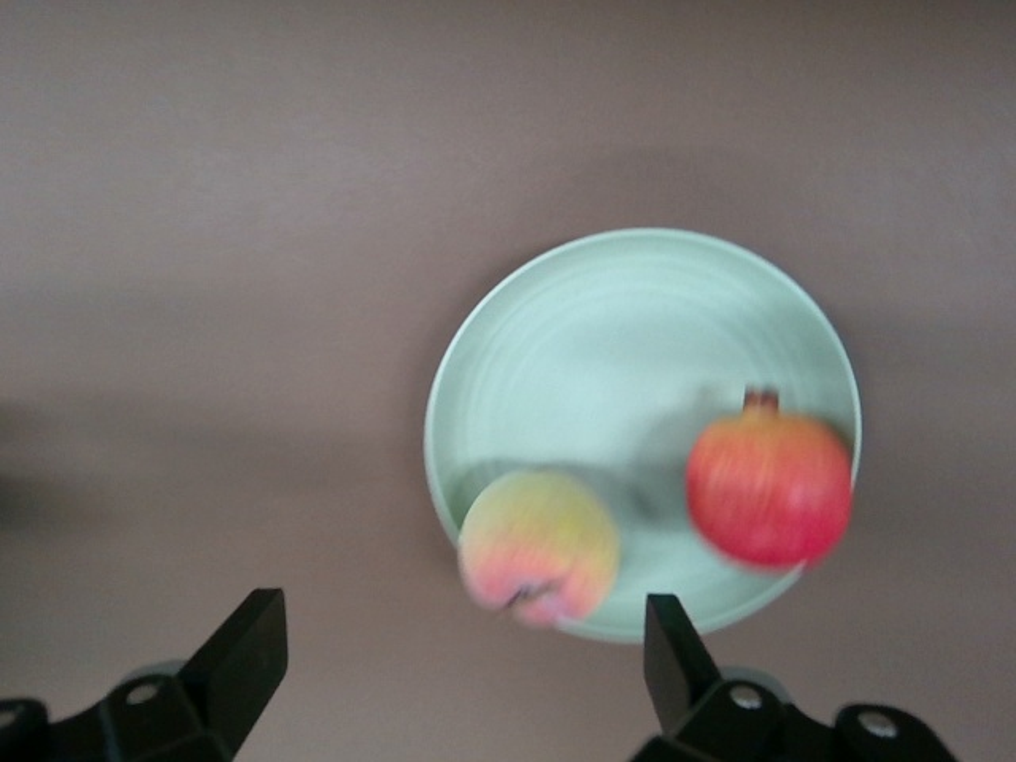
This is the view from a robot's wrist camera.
Suppose the frame gets spun around a half turn. Would the peach then be to the right or left of the pomegranate?
(a) right
(b) left
Answer:
(a) right
Pushed sideways the short way to the frame's border, which border does the pomegranate hit, left or right?
(a) left
(b) right
Answer:
(b) right
